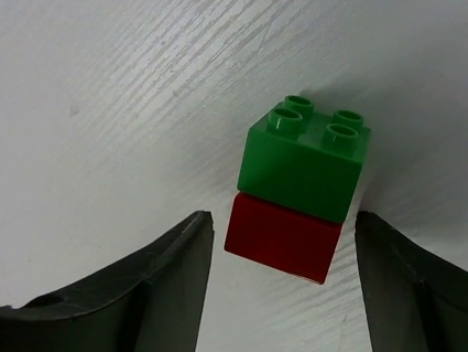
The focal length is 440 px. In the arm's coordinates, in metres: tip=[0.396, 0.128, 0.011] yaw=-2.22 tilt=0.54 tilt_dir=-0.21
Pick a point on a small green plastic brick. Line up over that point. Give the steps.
Small green plastic brick: pixel (304, 155)
Where the gripper would land: (282, 222)
Error right in the picture ≈ 0.012 m
Error up in the picture ≈ 0.033 m
Picture right, in the arm's axes = (cos(yaw), sin(yaw)) = (cos(-2.22), sin(-2.22)) = (-0.605, -0.797)
Picture up, in the arm's axes = (-sin(yaw), cos(yaw)) = (0.797, -0.605)
Move = error right · picture right + error up · picture up = 0.012 · (-0.605, -0.797) + 0.033 · (0.797, -0.605) = (0.019, -0.030) m
Target = tip + move = (0.396, 0.128) + (0.019, -0.030) = (0.415, 0.098) m
Distance to move = √(0.019² + (-0.030)²) = 0.036 m
Lined up already (within 0.02 m)? 0.036 ≥ 0.02, so no
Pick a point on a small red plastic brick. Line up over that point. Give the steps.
Small red plastic brick: pixel (290, 241)
Where the gripper would land: (282, 222)
Error right in the picture ≈ 0.008 m
Error up in the picture ≈ 0.007 m, after correcting for the viewing angle (in raw pixels, the point is below the landing spot)
Picture right, in the arm's axes = (cos(yaw), sin(yaw)) = (cos(-2.22), sin(-2.22)) = (-0.605, -0.797)
Picture up, in the arm's axes = (-sin(yaw), cos(yaw)) = (0.797, -0.605)
Move = error right · picture right + error up · picture up = 0.008 · (-0.605, -0.797) + 0.007 · (0.797, -0.605) = (0.001, -0.011) m
Target = tip + move = (0.396, 0.128) + (0.001, -0.011) = (0.397, 0.117) m
Distance to move = √(0.001² + (-0.011)²) = 0.011 m
Lined up already (within 0.02 m)? 0.011 < 0.02, so yes
